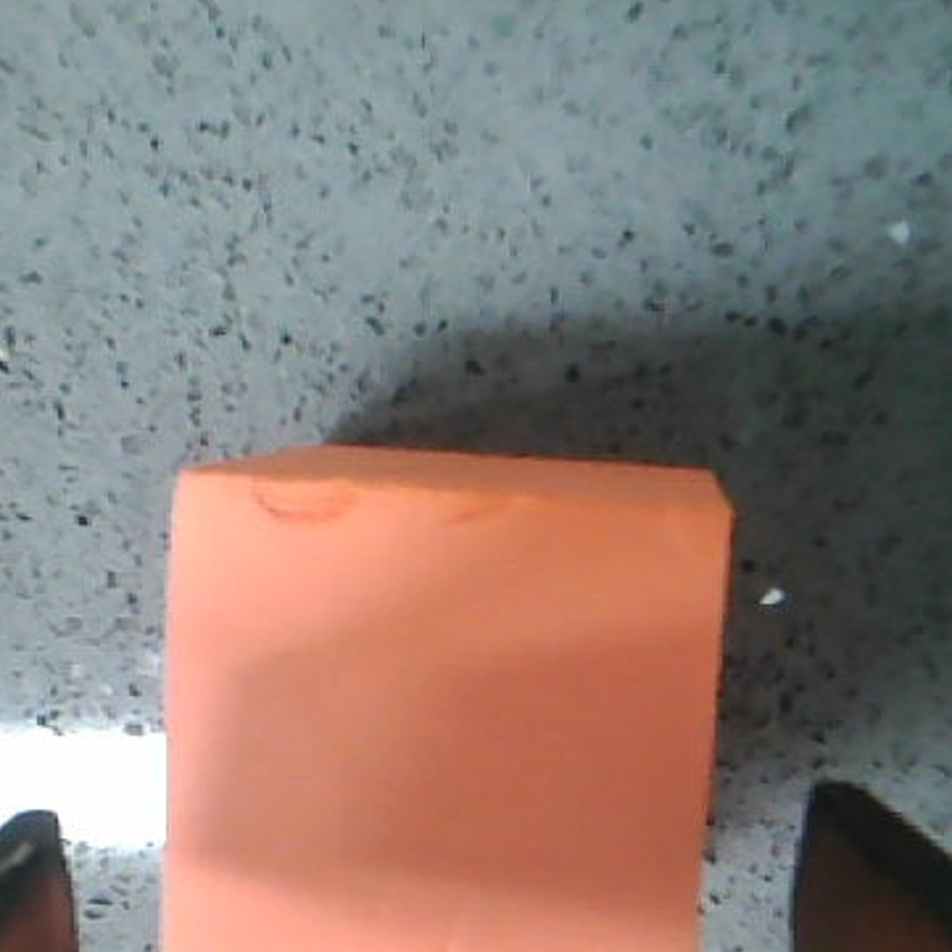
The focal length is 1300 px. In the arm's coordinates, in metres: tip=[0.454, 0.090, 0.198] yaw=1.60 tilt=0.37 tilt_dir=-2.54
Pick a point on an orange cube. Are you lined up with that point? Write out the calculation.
Orange cube: pixel (446, 657)
Where the gripper would land: (504, 829)
Offset right in the image ~ -0.005 m
Offset up in the image ~ 0.018 m
Image right, in the arm's axes = (cos(yaw), sin(yaw)) = (cos(1.60), sin(1.60)) = (-0.029, 1.000)
Image up, in the arm's axes = (-sin(yaw), cos(yaw)) = (-1.000, -0.029)
Move = offset right * image right + offset up * image up = -0.005 * (-0.029, 1.000) + 0.018 * (-1.000, -0.029) = (-0.018, -0.006) m
Target = tip + move = (0.454, 0.090) + (-0.018, -0.006) = (0.436, 0.084) m
Length of the move = sqrt((-0.018)**2 + (-0.006)**2) = 0.019 m
Lined up (within 0.02 m)? 0.019 < 0.02, so yes
